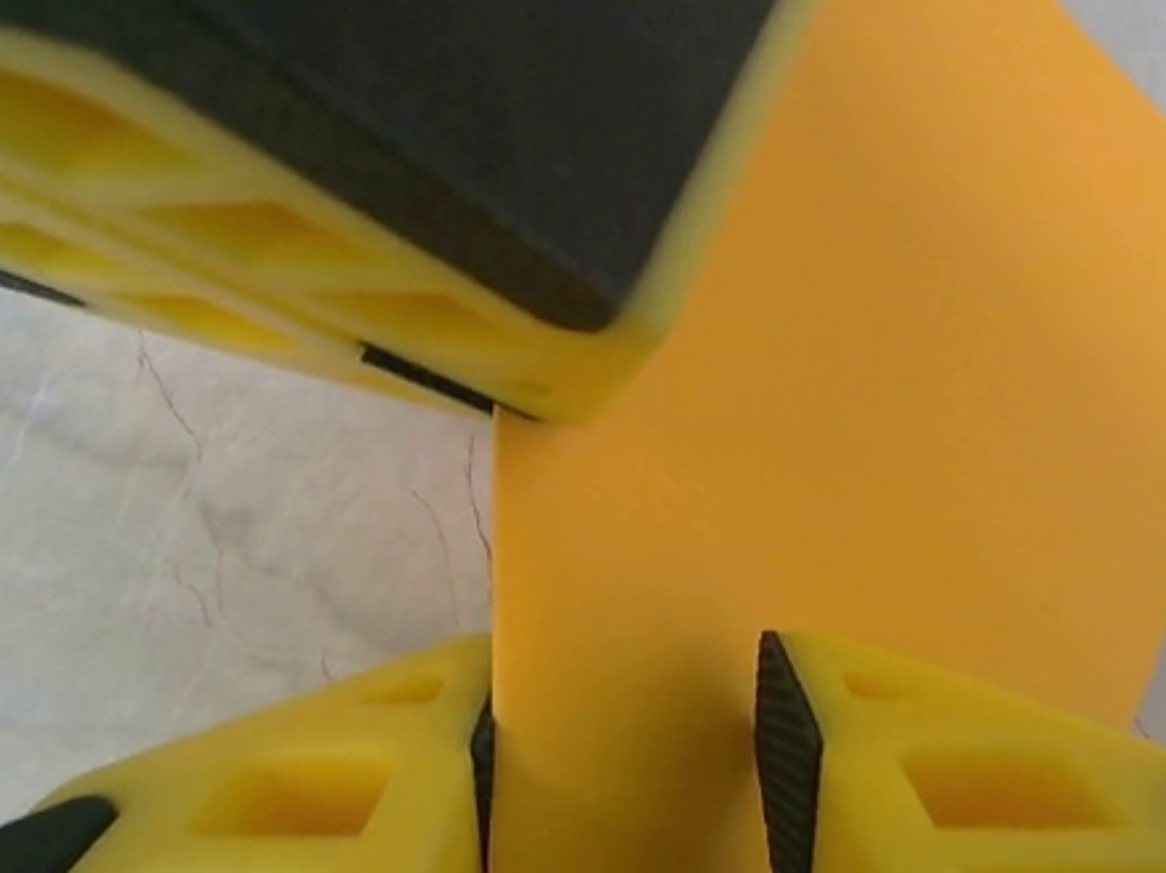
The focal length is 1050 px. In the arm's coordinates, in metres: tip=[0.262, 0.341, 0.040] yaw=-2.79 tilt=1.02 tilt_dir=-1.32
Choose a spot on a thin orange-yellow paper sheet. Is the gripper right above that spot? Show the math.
Thin orange-yellow paper sheet: pixel (935, 421)
Going straight down, the gripper lands at: (645, 685)
Offset right in the image ~ 0.037 m
Offset up in the image ~ 0.033 m
Image right, in the arm's axes = (cos(yaw), sin(yaw)) = (cos(-2.79), sin(-2.79)) = (-0.939, -0.344)
Image up, in the arm's axes = (-sin(yaw), cos(yaw)) = (0.344, -0.939)
Move = offset right * image right + offset up * image up = 0.037 * (-0.939, -0.344) + 0.033 * (0.344, -0.939) = (-0.023, -0.044) m
New position = tip + move = (0.262, 0.341) + (-0.023, -0.044) = (0.239, 0.297) m
Distance to move = sqrt((-0.023)**2 + (-0.044)**2) = 0.050 m
Lined up (within 0.02 m)? 0.050 >= 0.02, so no
